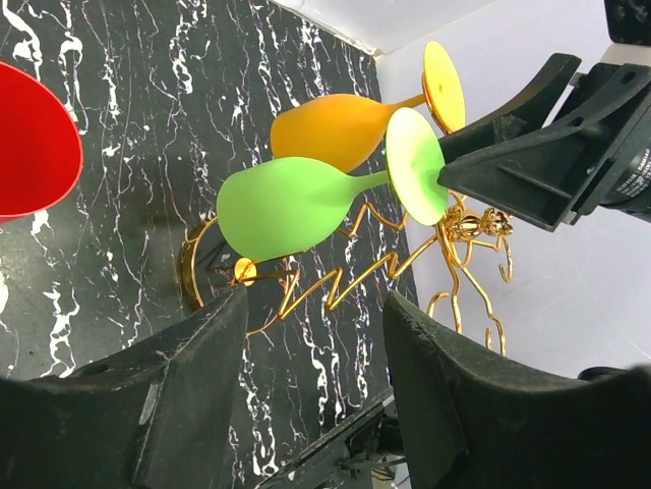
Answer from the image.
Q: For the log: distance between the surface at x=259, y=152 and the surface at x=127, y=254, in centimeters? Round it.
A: 25 cm.
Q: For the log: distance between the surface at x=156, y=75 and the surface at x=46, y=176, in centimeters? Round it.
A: 27 cm.
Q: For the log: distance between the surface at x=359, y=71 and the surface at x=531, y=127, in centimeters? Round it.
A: 65 cm.
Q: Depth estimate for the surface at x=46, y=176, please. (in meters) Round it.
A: 0.25 m.
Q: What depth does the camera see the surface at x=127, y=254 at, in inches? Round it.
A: 16 in.
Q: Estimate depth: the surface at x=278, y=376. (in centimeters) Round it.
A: 54 cm.
